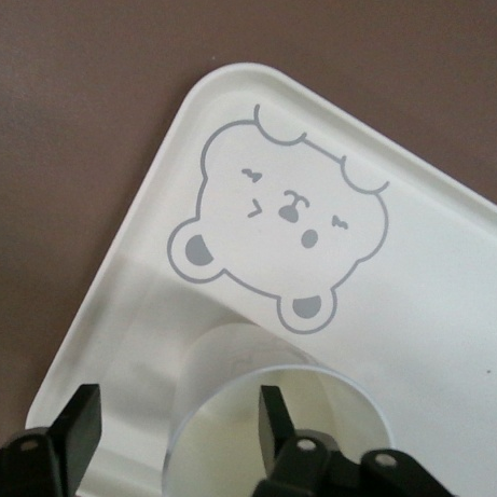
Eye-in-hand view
**Question:** In which lateral direction, left or right, does the tray at column 459, row 321 sit relative to the gripper?
**Answer:** right

**Question:** how far till the fingertips are even with the tray at column 459, row 321
Report lengths in centimetres. Round it. Digits only.
**Answer:** 6

